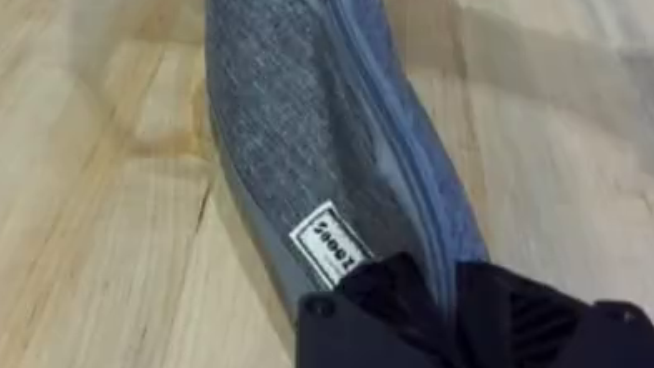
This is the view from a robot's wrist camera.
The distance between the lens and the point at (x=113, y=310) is 24.6cm.
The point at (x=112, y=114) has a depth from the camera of 33.2cm.
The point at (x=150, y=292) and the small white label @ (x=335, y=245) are 8.7cm apart.
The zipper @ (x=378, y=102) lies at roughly 20.5cm from the camera.
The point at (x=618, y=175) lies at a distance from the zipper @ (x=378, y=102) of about 16.6cm.
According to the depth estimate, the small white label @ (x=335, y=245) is 22.3cm from the camera.
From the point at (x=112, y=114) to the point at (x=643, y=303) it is 27.6cm.
